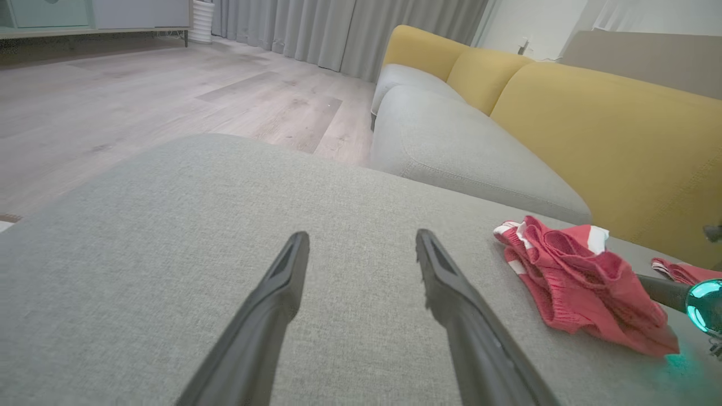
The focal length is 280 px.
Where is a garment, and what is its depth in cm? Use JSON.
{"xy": [575, 281], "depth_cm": 23.8}
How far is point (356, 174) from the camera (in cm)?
41.9
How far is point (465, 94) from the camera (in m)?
1.976
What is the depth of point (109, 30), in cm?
162.8
